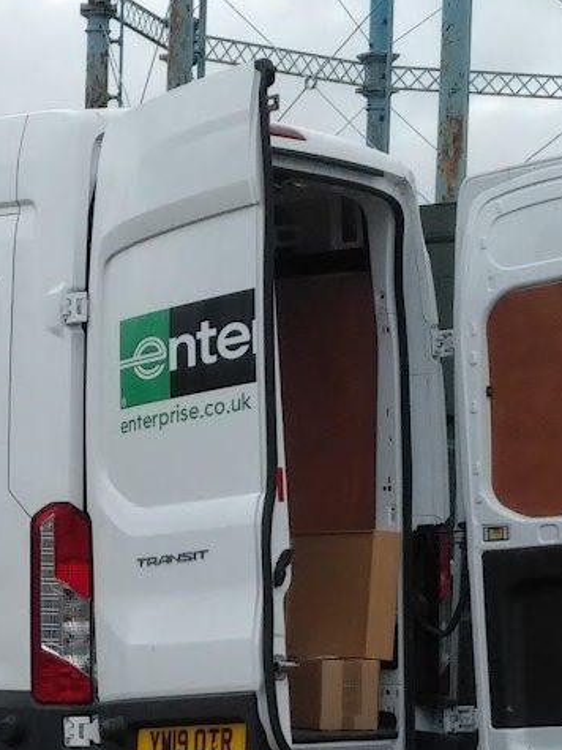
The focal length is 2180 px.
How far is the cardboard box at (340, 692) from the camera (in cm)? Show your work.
Opposite edges: (289, 696), (379, 696)
Actual size ~ 29.7 cm
Size in the image = 379 - 289 = 90 px
Distance = focal length * actual size / size in the image = 2180 * 29.7 / 90 = 719.4 cm
